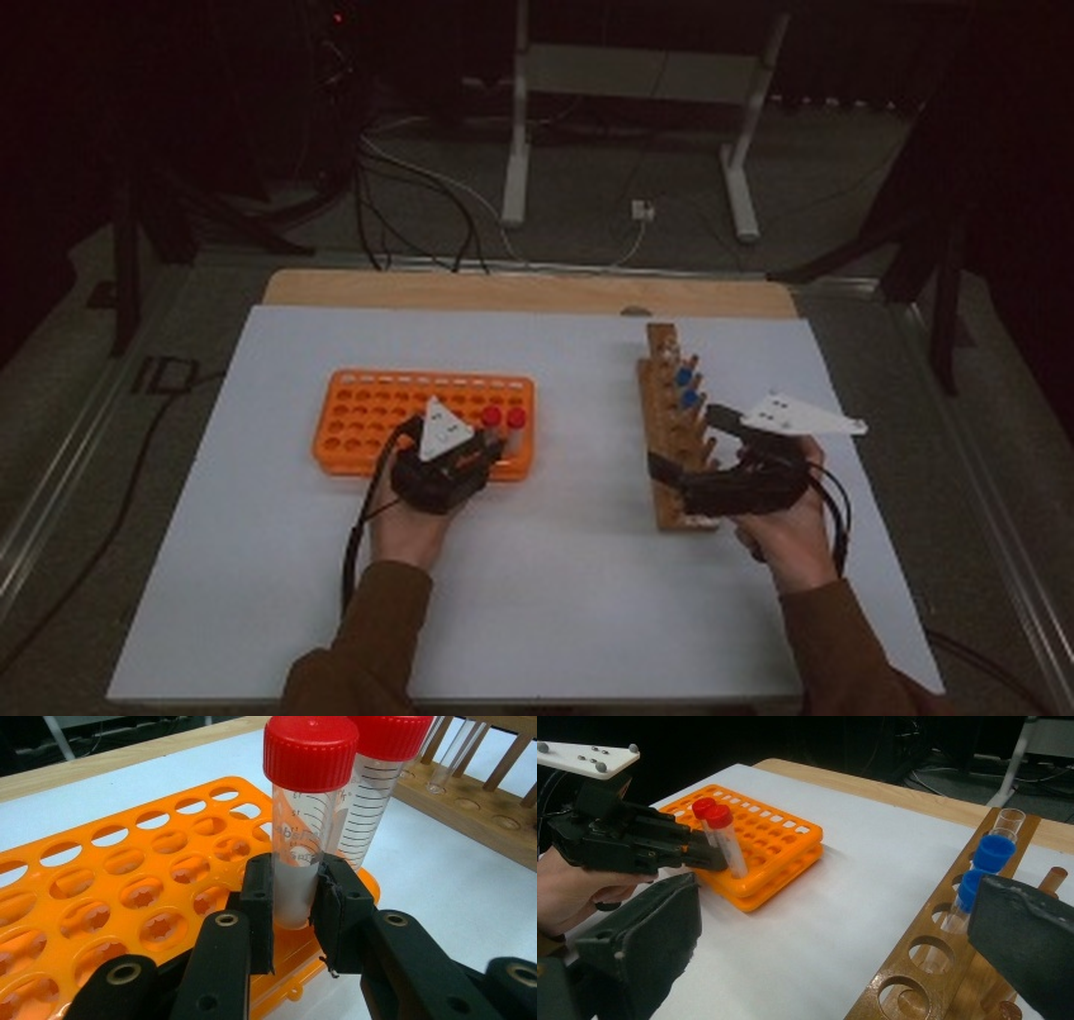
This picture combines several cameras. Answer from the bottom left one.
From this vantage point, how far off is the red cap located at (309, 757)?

48 mm.

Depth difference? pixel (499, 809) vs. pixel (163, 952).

137 mm.

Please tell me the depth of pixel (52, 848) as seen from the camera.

133 mm.

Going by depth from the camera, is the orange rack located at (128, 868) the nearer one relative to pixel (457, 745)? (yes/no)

Yes.

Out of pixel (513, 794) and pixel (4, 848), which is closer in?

Pixel (4, 848).

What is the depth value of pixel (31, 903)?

113 mm.

